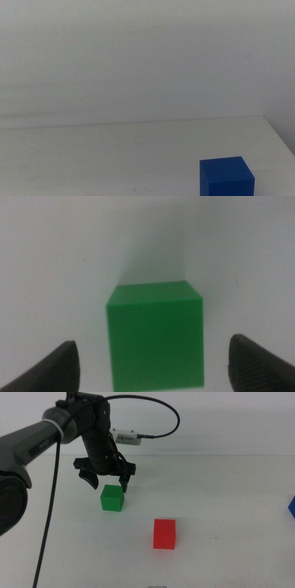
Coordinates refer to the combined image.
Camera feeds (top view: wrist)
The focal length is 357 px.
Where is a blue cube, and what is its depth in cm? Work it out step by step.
Pixel: (226, 187)
Edges: (200, 191), (253, 185)
Size in pixels = √((253 - 200)² + (191 - 185)²) = 53 px
Actual size ≈ 6.2 cm
Depth = focal length · actual size / size in pixels = 357 · 6.2 / 53 = 41.8 cm
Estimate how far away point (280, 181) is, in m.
0.474
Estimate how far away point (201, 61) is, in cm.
62.3
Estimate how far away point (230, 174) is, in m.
0.388
